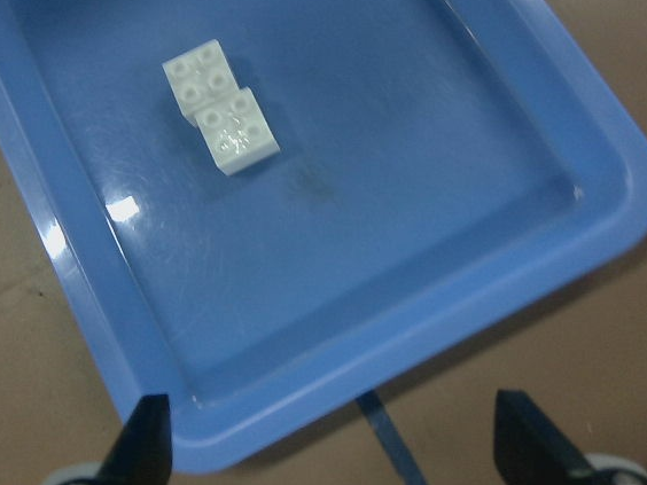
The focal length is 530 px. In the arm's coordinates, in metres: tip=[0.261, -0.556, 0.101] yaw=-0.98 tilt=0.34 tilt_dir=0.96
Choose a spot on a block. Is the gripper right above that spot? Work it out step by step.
Block: pixel (235, 131)
Where the gripper would land: (341, 384)
Gap right in the image ≈ -0.048 m
Gap up in the image ≈ 0.122 m
Image right, in the arm's axes = (cos(yaw), sin(yaw)) = (cos(-0.98), sin(-0.98)) = (0.557, -0.830)
Image up, in the arm's axes = (-sin(yaw), cos(yaw)) = (0.830, 0.557)
Move = gap right × image right + gap up × image up = -0.048 × (0.557, -0.830) + 0.122 × (0.830, 0.557) = (0.075, 0.108) m
Goal = tip + move = (0.261, -0.556) + (0.075, 0.108) = (0.336, -0.448) m
Length of the move = √(0.075² + 0.108²) = 0.131 m
Lined up (within 0.02 m)? 0.131 ≥ 0.02, so no
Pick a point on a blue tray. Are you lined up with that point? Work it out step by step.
Blue tray: pixel (462, 166)
Where the gripper would land: (341, 384)
Gap right in the image ≈ 0.064 m
Gap up in the image ≈ 0.102 m
Image right, in the arm's axes = (cos(yaw), sin(yaw)) = (cos(-0.98), sin(-0.98)) = (0.557, -0.830)
Image up, in the arm's axes = (-sin(yaw), cos(yaw)) = (0.830, 0.557)
Move = gap right × image right + gap up × image up = 0.064 × (0.557, -0.830) + 0.102 × (0.830, 0.557) = (0.120, 0.004) m
Goal = tip + move = (0.261, -0.556) + (0.120, 0.004) = (0.381, -0.552) m
Length of the move = √(0.120² + 0.004²) = 0.120 m
Lined up (within 0.02 m)? 0.120 ≥ 0.02, so no
